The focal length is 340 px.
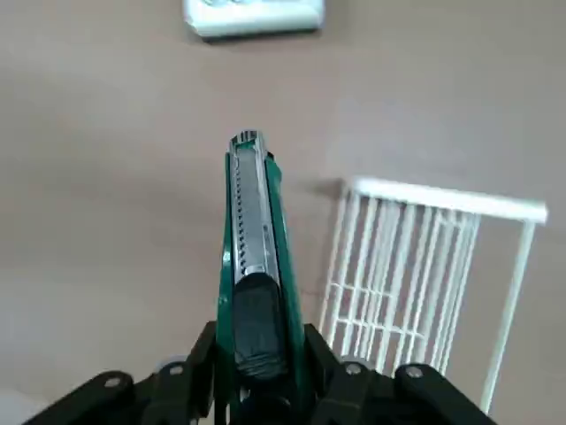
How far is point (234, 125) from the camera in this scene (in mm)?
507

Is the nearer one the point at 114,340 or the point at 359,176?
the point at 359,176

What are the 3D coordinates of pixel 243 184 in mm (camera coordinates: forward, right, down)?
(164, -19, -14)

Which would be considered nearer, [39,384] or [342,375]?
[342,375]

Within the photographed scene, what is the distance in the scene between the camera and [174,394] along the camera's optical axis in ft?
0.311

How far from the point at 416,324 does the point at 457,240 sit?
0.455 feet

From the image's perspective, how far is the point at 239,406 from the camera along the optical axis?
0.364ft

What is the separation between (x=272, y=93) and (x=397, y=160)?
205mm

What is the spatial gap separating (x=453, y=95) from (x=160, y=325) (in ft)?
1.838

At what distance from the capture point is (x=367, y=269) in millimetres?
504

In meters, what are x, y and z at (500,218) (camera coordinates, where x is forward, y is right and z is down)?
(0.485, 0.308, 0.006)

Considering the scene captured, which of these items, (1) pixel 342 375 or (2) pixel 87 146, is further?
(2) pixel 87 146

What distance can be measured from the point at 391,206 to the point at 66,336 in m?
0.563

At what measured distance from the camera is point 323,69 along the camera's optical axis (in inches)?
19.22

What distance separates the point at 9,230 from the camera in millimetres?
556

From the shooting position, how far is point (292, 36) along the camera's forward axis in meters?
0.487

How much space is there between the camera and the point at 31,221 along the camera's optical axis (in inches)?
21.67
